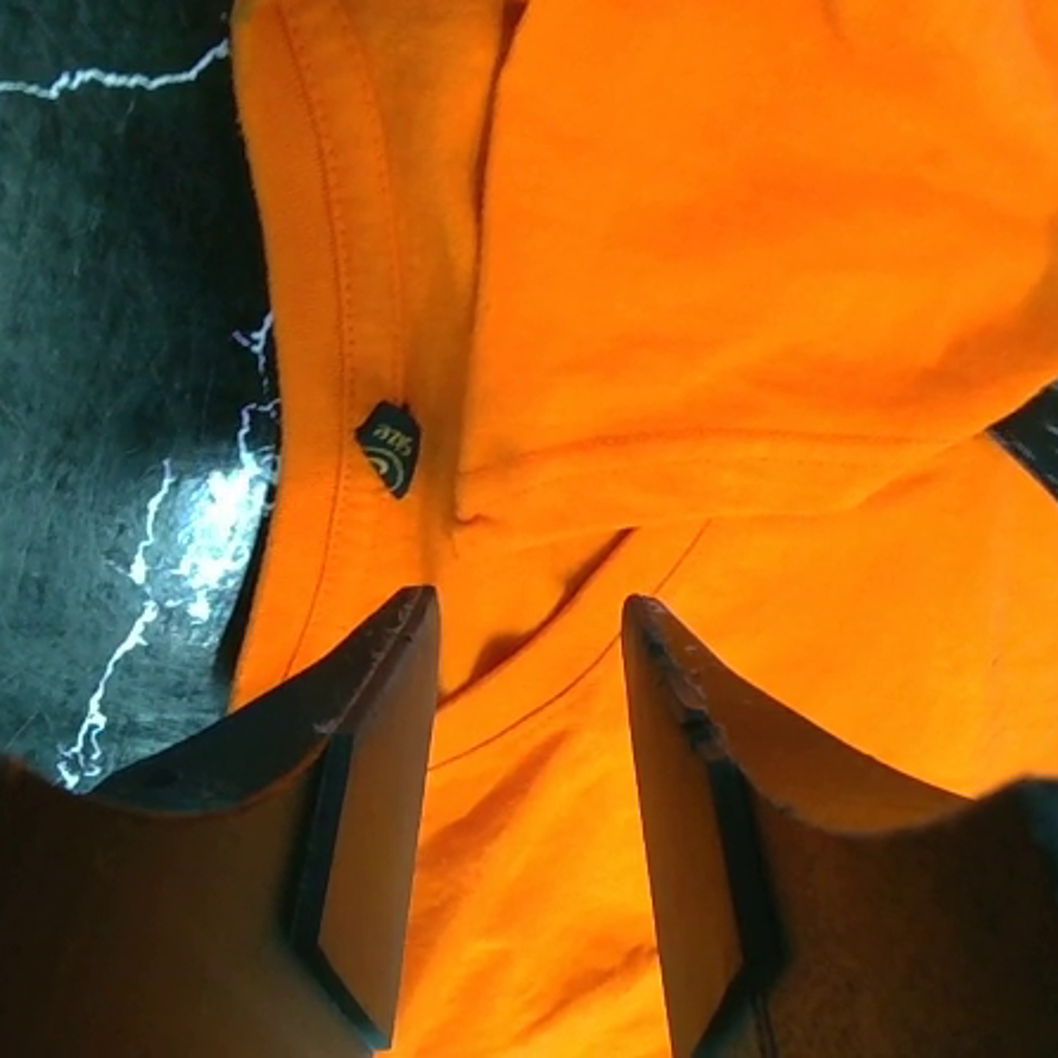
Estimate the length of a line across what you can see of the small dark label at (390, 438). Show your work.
True size ~ 1.4 cm
Opposite edges: (371, 413), (414, 470)
Size in the image = sqrt((414 - 371)**2 + (470 - 413)**2) = 71 px
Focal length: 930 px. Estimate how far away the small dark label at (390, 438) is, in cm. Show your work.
Distance = focal length * true size / size in the image = 930 * 1.4 / 71 = 18.3 cm
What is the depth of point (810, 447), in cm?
20.2
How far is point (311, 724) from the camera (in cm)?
8.9
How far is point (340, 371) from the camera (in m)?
0.16
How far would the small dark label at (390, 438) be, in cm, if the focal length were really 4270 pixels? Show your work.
Distance = focal length * true size / size in the image = 4270 * 1.4 / 71 = 84.2 cm
